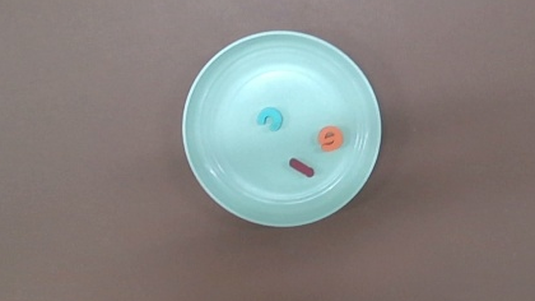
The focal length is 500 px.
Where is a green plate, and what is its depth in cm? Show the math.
Pixel: (285, 72)
Opposite edges: (182, 129), (380, 129)
Apparent size = 380 - 182 = 198 px
Physical size: about 19.7 cm
Depth = focal length * physical size / apparent size = 500 * 19.7 / 198 = 49.7 cm
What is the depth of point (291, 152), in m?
0.52
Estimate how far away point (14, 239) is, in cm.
53.9
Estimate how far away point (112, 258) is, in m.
0.55
